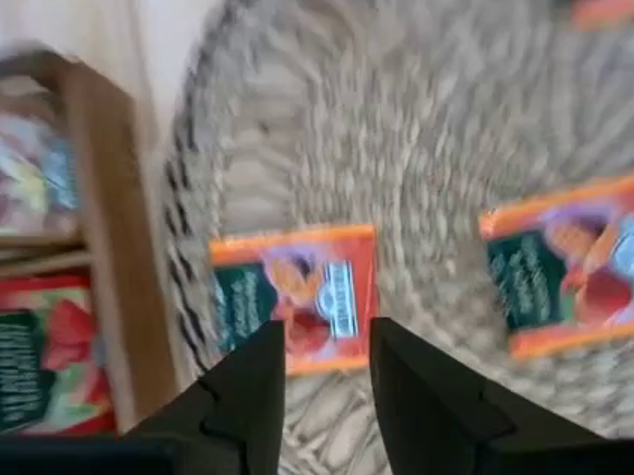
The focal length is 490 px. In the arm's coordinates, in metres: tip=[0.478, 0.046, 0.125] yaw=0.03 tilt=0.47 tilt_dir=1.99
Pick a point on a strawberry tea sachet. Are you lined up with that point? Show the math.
Strawberry tea sachet: at (588, 260)
Going straight down, the gripper lands at: (357, 322)
Error right in the picture ≈ 0.098 m
Error up in the picture ≈ 0.026 m
Picture right, in the arm's axes = (cos(yaw), sin(yaw)) = (cos(0.03), sin(0.03)) = (1.000, 0.030)
Picture up, in the arm's axes = (-sin(yaw), cos(yaw)) = (-0.030, 1.000)
Move = error right × picture right + error up × picture up = 0.098 × (1.000, 0.030) + 0.026 × (-0.030, 1.000) = (0.097, 0.029) m
Target = tip + move = (0.478, 0.046) + (0.097, 0.029) = (0.575, 0.075) m
Length of the move = √(0.097² + 0.029²) = 0.101 m
Lined up (within 0.02 m)? 0.101 ≥ 0.02, so no
